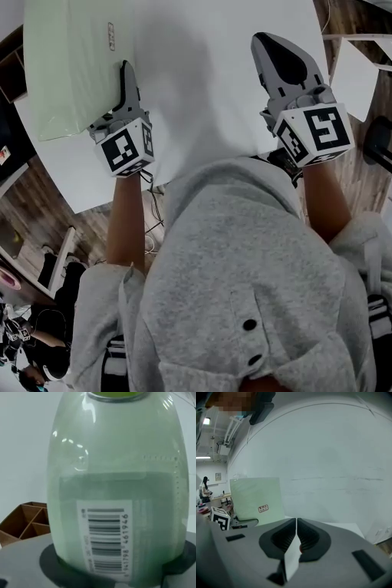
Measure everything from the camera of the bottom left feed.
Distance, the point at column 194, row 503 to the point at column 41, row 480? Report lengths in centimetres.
approx. 130.1 cm
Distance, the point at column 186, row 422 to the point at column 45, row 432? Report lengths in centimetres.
approx. 135.8 cm
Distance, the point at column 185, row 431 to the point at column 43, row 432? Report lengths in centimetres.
approx. 125.6 cm
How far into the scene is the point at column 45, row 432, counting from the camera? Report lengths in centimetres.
approx. 52.4 cm
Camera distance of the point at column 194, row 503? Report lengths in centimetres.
approx. 55.4 cm
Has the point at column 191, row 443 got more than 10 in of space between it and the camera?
yes
